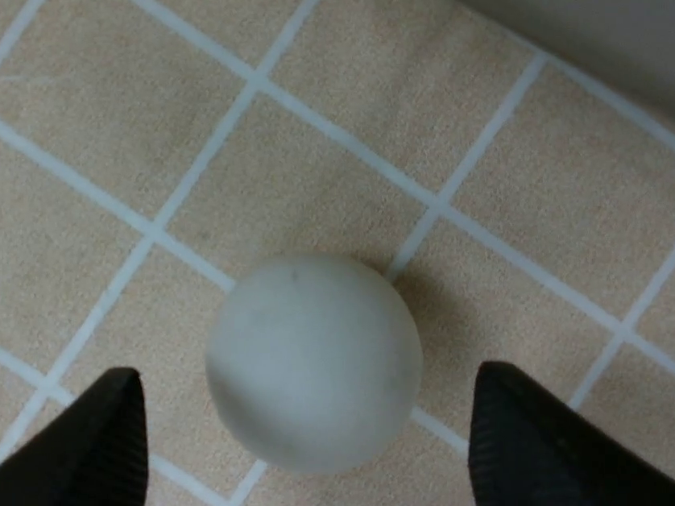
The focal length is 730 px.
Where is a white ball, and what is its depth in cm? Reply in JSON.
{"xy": [314, 358], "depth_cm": 12.2}
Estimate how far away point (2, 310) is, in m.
0.15
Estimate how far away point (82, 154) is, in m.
0.15
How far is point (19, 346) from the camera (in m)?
0.15
